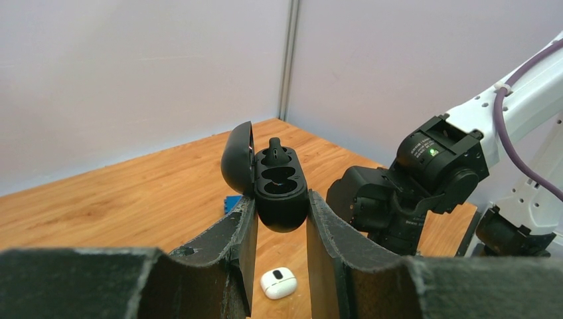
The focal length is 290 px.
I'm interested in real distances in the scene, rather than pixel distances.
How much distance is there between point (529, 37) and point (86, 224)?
956mm

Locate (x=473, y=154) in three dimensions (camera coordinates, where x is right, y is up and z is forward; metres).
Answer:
(0.188, 0.008, 0.286)

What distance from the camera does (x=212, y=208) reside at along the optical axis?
0.60m

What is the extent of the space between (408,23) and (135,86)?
0.71 metres

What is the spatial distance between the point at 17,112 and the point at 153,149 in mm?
287

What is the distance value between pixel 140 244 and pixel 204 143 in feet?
1.31

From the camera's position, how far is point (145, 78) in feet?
2.27

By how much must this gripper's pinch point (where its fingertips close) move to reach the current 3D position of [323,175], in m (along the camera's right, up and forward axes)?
(0.100, -0.018, 0.618)

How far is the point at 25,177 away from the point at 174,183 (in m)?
0.29

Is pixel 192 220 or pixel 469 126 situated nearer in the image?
pixel 469 126

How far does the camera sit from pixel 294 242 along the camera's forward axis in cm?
8.5

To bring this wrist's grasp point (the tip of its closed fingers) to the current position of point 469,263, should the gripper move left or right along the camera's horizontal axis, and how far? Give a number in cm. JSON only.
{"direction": "right", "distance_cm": 2.4}

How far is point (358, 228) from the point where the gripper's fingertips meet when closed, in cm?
18.8

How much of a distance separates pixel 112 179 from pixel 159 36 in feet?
1.15

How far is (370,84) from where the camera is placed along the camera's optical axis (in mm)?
858

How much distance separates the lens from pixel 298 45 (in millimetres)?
986

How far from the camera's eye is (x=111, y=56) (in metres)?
0.62

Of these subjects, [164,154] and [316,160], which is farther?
[316,160]

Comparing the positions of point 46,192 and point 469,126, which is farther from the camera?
point 46,192

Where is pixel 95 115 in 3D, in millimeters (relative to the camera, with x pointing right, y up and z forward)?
(-430, 106, 641)

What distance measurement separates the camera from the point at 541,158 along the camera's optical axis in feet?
1.26

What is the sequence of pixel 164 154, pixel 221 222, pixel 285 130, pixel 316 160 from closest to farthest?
1. pixel 221 222
2. pixel 164 154
3. pixel 316 160
4. pixel 285 130

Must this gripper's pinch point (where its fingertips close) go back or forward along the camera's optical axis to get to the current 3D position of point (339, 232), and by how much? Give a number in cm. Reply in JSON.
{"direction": "back", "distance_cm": 6.2}

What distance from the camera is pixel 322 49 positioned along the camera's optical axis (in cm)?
93.0

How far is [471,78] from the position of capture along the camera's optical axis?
68.6 cm

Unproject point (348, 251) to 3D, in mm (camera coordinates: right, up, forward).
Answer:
(16, -23, 73)

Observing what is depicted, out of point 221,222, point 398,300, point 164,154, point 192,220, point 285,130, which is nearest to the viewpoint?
point 398,300
